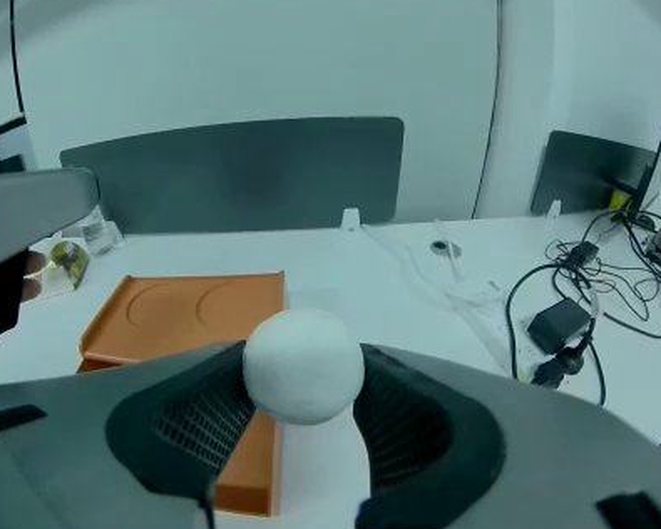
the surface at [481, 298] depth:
0.369m
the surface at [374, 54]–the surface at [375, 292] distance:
0.643m
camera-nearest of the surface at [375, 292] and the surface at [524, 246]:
The surface at [375, 292]
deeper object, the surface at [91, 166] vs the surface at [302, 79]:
The surface at [302, 79]
